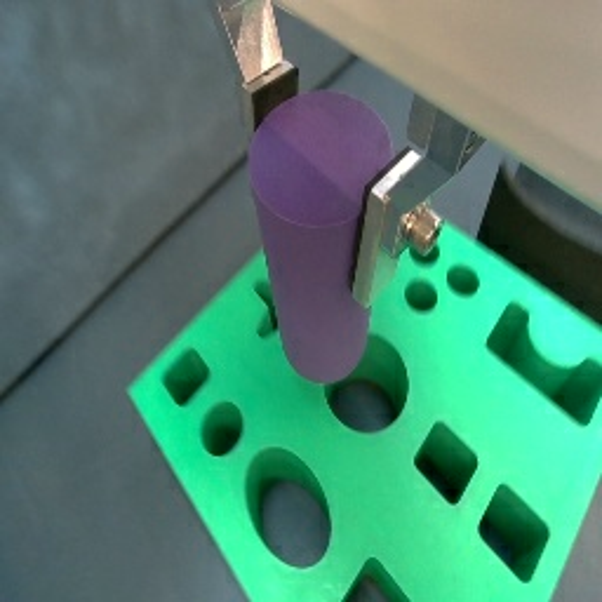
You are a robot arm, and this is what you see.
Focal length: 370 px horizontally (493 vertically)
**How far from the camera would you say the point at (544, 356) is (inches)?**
9 in

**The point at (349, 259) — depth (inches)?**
5 in

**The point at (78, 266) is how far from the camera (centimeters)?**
33 cm

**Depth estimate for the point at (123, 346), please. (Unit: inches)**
13 in

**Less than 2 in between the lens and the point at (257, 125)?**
no

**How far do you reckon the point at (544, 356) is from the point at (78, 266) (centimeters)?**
37 cm

